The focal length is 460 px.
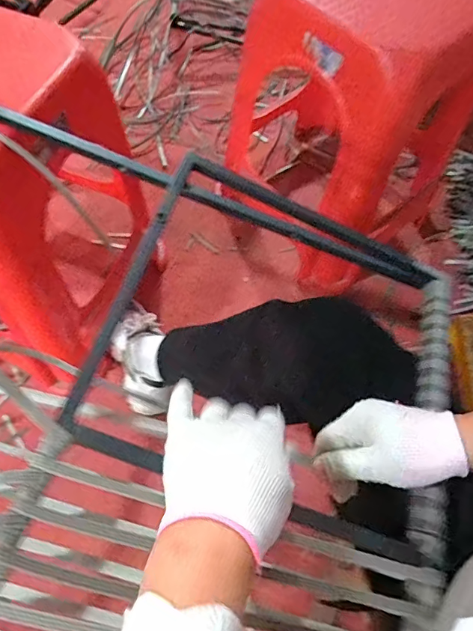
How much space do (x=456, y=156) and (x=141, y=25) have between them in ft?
3.022

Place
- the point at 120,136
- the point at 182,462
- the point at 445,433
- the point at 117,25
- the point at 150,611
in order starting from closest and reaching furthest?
1. the point at 150,611
2. the point at 182,462
3. the point at 445,433
4. the point at 120,136
5. the point at 117,25

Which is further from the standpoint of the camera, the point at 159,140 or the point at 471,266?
the point at 159,140

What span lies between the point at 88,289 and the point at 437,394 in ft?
2.441

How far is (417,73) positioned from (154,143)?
0.670 m

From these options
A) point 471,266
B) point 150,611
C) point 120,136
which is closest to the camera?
point 150,611

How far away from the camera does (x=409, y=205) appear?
3.494 ft

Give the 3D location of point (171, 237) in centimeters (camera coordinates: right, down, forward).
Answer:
(-14.8, -17.5, 103.7)

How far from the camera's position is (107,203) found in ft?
3.179

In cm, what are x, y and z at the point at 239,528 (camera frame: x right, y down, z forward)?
(0.1, 11.8, 25.5)

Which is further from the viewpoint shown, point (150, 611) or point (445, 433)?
point (445, 433)

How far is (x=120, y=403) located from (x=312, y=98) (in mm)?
775

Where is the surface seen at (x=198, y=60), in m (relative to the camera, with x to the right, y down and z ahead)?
(-0.110, -0.734, 1.327)

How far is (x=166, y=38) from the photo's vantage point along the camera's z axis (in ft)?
4.246

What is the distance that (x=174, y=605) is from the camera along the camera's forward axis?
0.227 m

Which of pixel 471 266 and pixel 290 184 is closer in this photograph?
pixel 471 266

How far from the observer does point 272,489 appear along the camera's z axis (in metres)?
0.286

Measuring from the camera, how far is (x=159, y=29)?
51.22 inches

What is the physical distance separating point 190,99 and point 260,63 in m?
0.458

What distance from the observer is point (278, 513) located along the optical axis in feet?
0.920

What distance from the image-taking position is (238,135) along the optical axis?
945 millimetres

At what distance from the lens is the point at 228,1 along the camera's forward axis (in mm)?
1309

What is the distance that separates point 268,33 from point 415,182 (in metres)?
0.599
